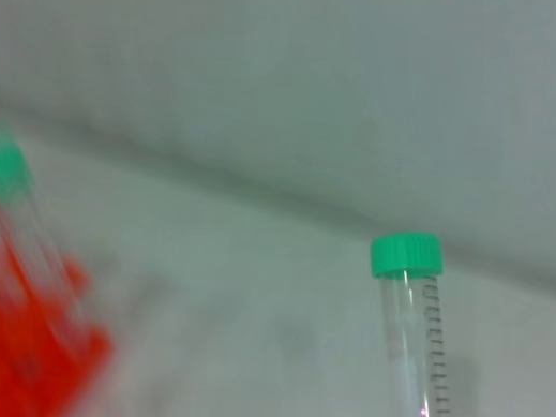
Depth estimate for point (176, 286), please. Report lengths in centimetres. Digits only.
33.6
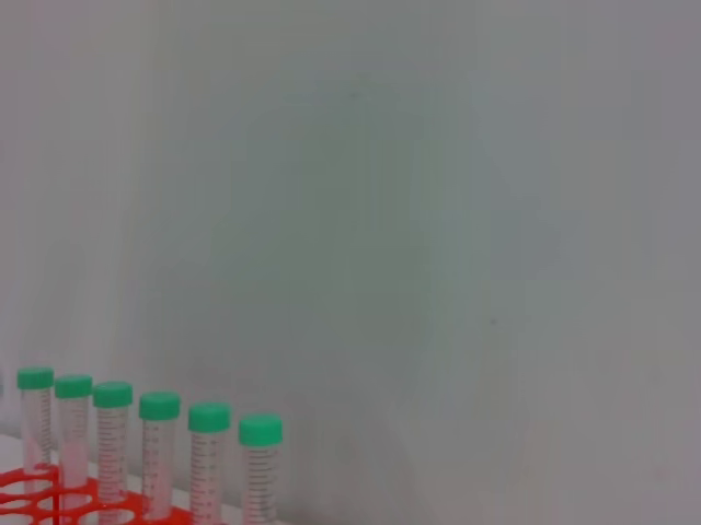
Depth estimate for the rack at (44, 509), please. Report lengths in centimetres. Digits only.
35.4
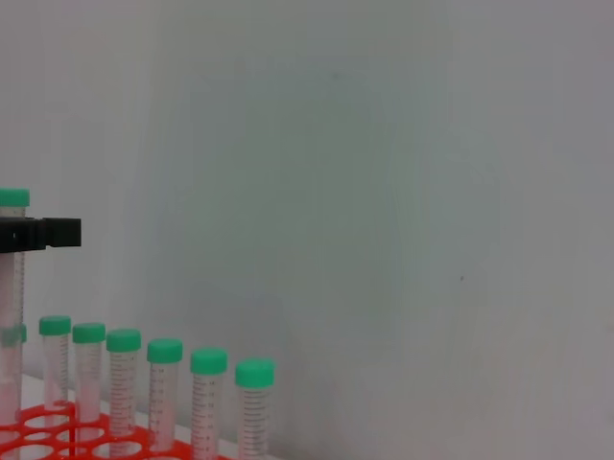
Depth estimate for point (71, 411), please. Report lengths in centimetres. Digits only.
38.0
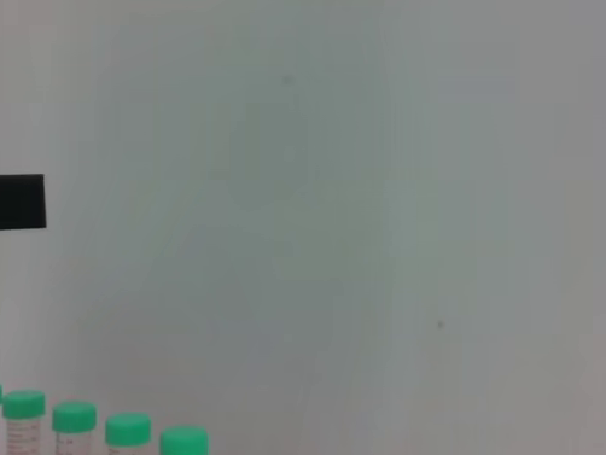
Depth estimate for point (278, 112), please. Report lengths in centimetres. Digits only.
46.5
